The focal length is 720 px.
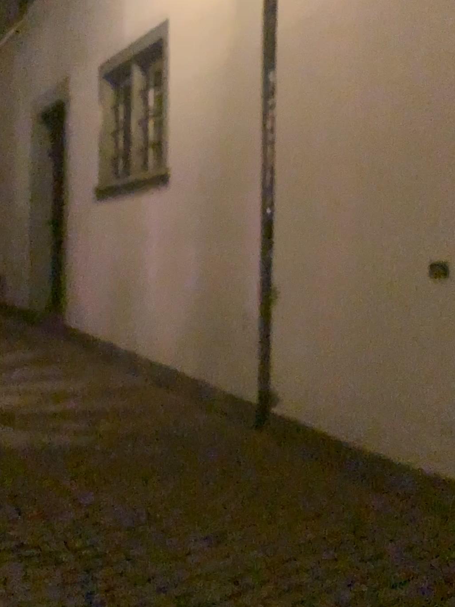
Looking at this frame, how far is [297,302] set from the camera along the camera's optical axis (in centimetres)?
461

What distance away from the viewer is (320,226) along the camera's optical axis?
172 inches

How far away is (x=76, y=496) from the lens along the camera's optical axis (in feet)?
12.5

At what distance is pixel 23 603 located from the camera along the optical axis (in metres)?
2.77

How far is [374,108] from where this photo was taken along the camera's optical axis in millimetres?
3963

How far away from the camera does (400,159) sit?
3.80 m

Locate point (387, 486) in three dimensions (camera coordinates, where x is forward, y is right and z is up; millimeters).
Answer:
(3945, 859, -977)

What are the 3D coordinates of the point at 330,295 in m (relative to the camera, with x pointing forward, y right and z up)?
(4.30, 0.62, 0.05)

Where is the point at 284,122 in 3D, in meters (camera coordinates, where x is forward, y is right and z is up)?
(4.72, 0.38, 1.20)

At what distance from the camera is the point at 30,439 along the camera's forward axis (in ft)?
15.3

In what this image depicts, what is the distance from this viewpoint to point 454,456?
3.53m

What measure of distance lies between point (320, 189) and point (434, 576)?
2.25 meters

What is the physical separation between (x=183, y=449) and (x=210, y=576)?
5.12 feet

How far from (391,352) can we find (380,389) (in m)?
0.21

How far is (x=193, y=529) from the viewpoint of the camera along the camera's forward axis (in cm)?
350
